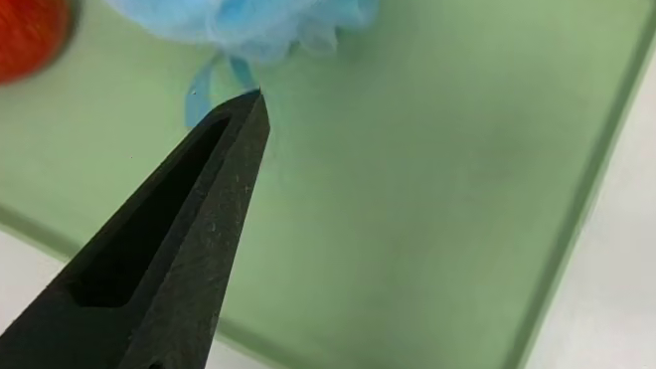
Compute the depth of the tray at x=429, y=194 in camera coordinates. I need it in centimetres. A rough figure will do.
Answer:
Depth: 29 centimetres.
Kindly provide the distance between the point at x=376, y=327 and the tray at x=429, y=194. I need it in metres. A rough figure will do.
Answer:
Around 0.06 metres.
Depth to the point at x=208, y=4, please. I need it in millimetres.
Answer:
Approximately 252 millimetres.
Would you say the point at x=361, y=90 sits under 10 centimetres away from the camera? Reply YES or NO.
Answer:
NO
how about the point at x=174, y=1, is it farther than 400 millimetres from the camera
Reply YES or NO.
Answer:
NO
